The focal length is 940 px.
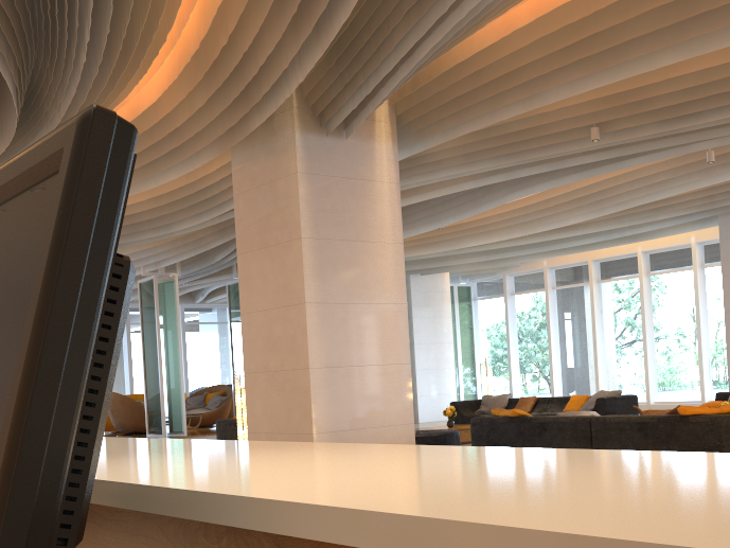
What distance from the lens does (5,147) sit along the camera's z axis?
30.8 feet

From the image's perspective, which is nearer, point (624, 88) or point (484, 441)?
point (624, 88)

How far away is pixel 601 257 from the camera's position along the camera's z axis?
68.2 ft

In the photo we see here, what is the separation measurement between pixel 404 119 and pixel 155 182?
322 cm

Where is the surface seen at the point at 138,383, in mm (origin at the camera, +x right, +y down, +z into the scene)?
(-6162, 3004, 26164)

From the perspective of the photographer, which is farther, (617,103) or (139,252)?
(139,252)

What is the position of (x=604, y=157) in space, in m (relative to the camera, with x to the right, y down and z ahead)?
(2.79, -1.36, 10.92)

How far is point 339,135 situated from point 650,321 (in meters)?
12.3

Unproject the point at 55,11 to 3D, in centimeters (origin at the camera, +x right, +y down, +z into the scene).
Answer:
(-211, -179, 692)

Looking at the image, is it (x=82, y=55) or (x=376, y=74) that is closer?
(x=82, y=55)

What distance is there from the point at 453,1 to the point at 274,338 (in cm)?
433

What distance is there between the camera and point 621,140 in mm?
10042

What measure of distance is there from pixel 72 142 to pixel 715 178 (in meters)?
13.2

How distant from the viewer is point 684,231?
57.1ft

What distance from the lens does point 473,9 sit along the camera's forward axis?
6.70 meters

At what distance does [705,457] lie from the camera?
0.61 meters

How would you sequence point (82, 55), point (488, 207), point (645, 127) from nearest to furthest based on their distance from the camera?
point (82, 55) < point (645, 127) < point (488, 207)

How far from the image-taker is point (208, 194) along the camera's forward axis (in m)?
13.0

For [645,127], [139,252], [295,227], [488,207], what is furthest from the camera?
[139,252]

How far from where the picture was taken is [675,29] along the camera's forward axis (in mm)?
7357

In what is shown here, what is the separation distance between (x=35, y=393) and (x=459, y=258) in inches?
789

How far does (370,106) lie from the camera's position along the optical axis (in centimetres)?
866

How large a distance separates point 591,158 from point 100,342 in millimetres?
10909
